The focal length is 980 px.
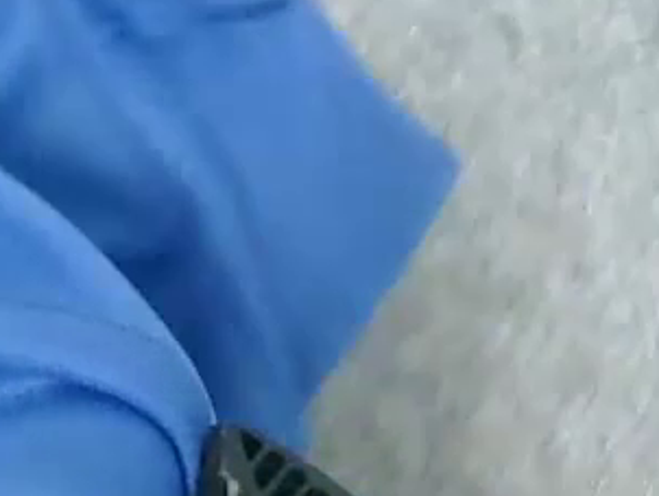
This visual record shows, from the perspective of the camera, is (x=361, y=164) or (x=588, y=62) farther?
(x=588, y=62)

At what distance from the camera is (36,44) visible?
199 millimetres

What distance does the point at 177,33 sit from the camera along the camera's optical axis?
0.710ft

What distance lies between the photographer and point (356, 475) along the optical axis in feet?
0.813

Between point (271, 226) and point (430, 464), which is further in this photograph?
point (430, 464)

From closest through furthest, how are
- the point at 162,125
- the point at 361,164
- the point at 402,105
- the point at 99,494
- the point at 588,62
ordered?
the point at 99,494 → the point at 162,125 → the point at 361,164 → the point at 402,105 → the point at 588,62

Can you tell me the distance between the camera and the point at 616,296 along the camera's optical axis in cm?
29.5

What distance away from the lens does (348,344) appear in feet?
0.749

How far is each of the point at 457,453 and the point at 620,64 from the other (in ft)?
0.415

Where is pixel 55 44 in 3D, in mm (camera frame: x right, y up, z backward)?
(-56, 42, -201)

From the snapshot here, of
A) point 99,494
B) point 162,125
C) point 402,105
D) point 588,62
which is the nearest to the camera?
point 99,494

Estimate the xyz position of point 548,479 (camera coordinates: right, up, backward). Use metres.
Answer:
(0.061, -0.065, -0.278)

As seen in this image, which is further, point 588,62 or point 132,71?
point 588,62

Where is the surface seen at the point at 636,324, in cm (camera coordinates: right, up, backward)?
(9.0, -2.3, -29.8)

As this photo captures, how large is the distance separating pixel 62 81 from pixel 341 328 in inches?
3.24

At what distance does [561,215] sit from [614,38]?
0.187 feet

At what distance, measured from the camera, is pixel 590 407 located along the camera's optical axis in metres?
0.287

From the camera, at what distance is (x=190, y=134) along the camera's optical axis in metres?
0.212

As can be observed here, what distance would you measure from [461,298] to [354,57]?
70 mm

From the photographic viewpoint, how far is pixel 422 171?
24.2cm

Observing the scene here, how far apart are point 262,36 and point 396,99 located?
0.049m

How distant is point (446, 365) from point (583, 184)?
0.071m

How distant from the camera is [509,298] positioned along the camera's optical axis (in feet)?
0.905
